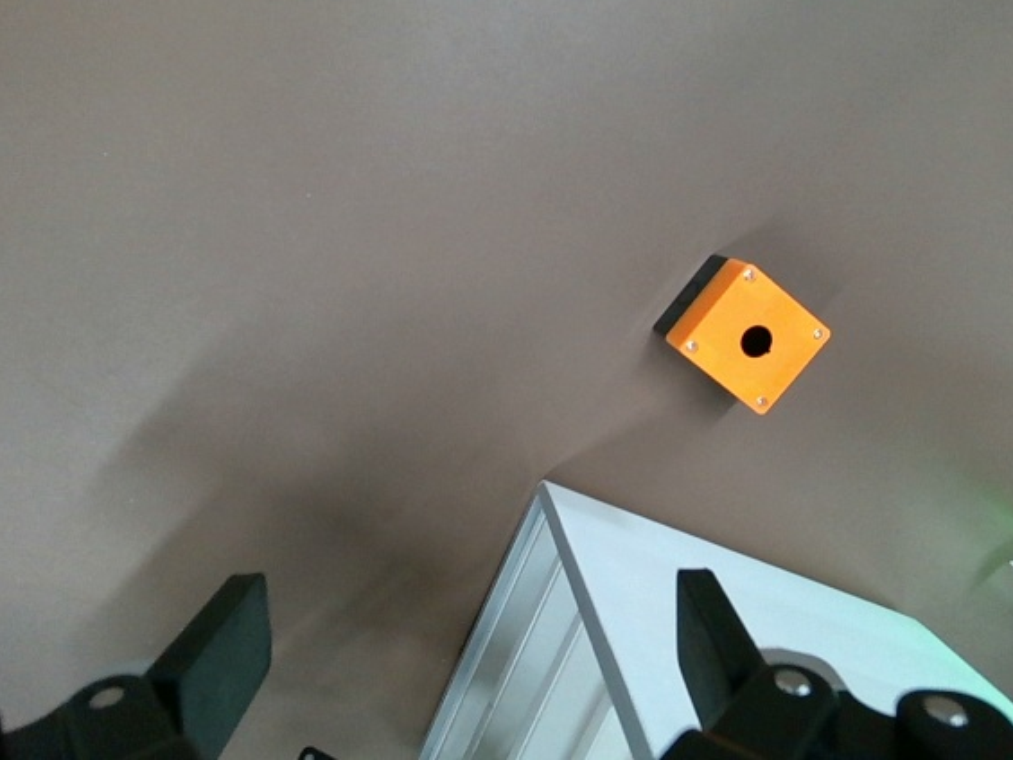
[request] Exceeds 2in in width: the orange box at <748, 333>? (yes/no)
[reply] yes
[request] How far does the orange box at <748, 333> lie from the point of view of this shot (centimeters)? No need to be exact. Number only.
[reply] 46
